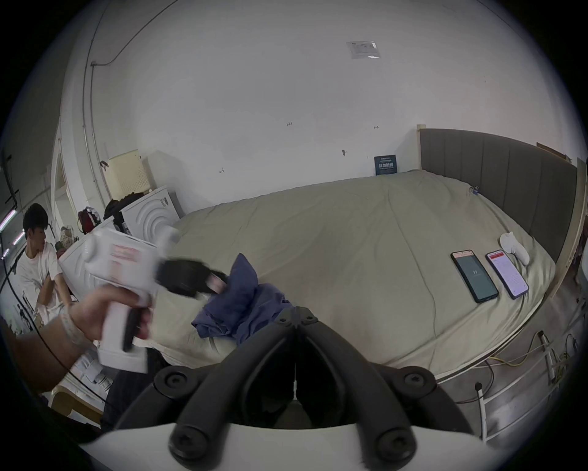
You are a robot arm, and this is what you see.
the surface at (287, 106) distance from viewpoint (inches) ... 39.6
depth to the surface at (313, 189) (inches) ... 41.5
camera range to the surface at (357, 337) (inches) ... 10.2
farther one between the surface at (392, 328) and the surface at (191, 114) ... surface at (191, 114)
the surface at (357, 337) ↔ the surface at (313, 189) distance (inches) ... 36.3
